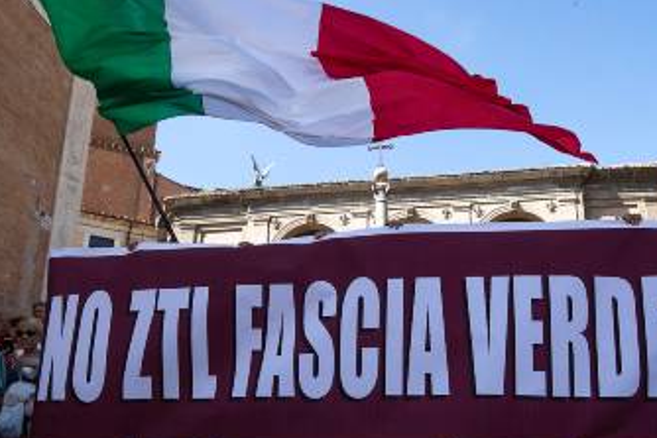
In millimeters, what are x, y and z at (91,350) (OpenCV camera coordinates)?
(-1731, 986, 4812)

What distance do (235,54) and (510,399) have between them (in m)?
3.68

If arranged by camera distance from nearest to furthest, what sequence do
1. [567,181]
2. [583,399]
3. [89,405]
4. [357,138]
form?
[583,399] → [89,405] → [357,138] → [567,181]

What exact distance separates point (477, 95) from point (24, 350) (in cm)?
569

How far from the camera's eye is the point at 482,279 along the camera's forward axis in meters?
4.32

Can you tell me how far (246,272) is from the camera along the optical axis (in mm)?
4700

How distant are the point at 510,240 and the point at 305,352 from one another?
62.5 inches

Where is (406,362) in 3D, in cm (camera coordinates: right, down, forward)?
(52, 95, 418)

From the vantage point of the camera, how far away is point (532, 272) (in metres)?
4.30

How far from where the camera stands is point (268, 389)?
430cm

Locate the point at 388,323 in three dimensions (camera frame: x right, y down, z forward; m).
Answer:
(0.41, 0.71, 4.30)

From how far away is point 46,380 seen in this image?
15.7 feet

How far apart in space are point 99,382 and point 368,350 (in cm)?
198

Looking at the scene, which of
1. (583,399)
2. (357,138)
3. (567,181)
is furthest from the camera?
(567,181)

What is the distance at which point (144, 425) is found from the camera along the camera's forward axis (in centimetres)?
443

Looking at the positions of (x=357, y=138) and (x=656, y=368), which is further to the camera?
(x=357, y=138)

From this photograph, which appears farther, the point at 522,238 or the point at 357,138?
the point at 357,138

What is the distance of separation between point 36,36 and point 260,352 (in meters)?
16.1

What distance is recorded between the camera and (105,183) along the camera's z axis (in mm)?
31058

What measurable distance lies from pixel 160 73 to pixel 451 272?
2994mm

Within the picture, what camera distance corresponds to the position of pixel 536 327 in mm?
4126

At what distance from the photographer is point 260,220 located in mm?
31540

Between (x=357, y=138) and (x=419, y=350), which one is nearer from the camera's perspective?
(x=419, y=350)
